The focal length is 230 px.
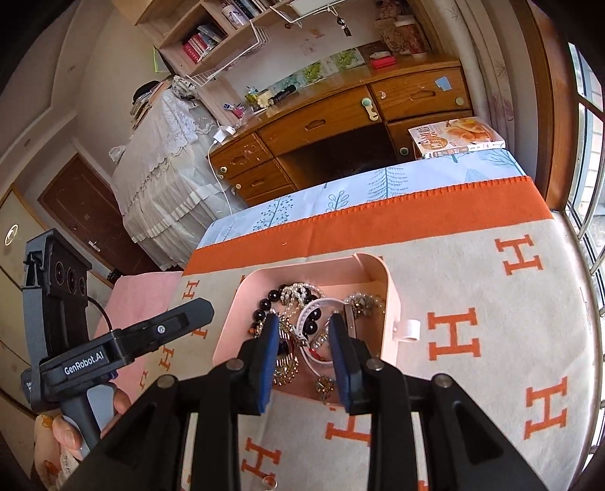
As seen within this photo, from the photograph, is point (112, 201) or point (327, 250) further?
point (112, 201)

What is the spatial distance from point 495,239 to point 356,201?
0.202 m

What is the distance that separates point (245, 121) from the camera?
3.388 ft

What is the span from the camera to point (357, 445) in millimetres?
141

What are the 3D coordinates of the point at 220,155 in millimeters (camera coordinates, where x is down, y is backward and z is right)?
(-503, -981, -397)

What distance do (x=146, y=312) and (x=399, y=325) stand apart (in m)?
0.998

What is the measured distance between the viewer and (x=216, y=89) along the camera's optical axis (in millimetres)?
1009

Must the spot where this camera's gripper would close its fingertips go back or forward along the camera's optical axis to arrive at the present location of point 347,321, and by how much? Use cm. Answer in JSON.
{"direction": "forward", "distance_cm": 6.1}

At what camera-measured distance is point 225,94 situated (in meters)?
1.074

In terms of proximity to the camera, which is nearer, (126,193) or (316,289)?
(316,289)

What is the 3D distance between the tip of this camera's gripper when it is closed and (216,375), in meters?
0.069

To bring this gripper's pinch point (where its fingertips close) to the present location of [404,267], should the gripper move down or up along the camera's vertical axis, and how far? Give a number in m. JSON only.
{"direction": "up", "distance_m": 0.029}

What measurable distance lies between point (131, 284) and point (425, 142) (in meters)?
1.619

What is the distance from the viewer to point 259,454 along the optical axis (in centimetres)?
17.0

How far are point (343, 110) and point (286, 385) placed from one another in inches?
32.31

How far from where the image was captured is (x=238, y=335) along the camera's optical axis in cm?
25.1

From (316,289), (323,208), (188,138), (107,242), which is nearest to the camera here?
(316,289)

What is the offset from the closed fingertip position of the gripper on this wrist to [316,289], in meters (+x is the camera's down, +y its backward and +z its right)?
(-0.004, -0.127, 0.014)

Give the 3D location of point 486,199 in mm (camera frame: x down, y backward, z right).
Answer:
(-72, -202, 215)

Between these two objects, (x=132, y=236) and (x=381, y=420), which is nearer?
(x=381, y=420)

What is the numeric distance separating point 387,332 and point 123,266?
344.5 centimetres

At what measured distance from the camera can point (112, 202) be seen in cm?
235.4

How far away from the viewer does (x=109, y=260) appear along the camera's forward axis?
2314 millimetres

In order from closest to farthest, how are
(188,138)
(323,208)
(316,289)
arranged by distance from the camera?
(316,289) < (323,208) < (188,138)

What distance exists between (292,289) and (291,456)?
0.581 ft

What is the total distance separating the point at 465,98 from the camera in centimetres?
46.9

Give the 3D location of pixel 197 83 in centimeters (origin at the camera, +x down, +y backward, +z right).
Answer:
(-92.2, -84.7, -55.3)
